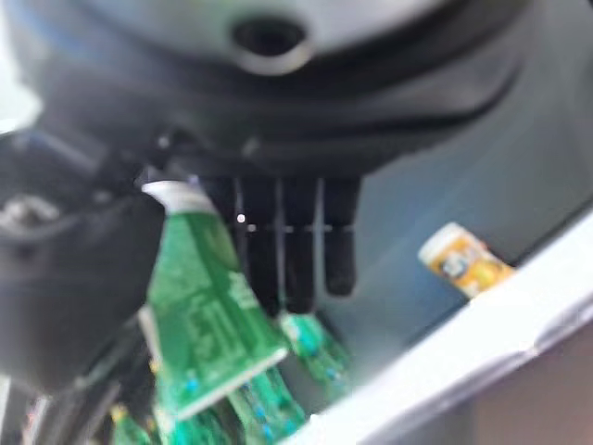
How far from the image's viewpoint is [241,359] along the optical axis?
0.064 metres

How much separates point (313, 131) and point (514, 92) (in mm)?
343

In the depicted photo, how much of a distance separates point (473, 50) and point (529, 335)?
0.141 m

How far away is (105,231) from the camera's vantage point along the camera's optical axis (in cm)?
4.5

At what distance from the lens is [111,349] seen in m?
0.204

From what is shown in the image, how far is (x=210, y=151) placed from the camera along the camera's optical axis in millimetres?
65

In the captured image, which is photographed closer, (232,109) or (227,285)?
(232,109)

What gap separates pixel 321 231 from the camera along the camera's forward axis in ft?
0.446

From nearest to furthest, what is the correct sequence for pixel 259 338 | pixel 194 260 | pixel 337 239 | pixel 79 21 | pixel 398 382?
1. pixel 79 21
2. pixel 259 338
3. pixel 194 260
4. pixel 337 239
5. pixel 398 382

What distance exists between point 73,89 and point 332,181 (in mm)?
69

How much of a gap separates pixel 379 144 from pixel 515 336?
0.134 m

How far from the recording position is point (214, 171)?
87mm

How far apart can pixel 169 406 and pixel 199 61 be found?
0.069m

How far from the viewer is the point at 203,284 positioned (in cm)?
8.5

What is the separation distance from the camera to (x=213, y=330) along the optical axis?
7.1cm

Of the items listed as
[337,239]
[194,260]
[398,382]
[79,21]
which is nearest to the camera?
[79,21]

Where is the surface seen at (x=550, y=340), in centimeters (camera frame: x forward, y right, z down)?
(13.5, 12.4, 5.3)

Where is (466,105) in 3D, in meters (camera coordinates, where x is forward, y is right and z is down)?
(0.065, 0.039, -0.029)

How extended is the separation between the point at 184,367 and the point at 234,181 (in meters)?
0.059

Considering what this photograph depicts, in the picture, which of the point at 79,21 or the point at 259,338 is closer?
the point at 79,21

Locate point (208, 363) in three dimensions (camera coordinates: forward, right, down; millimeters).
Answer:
(63, -20, 30)

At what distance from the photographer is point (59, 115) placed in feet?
0.139

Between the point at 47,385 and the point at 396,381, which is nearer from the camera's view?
the point at 47,385
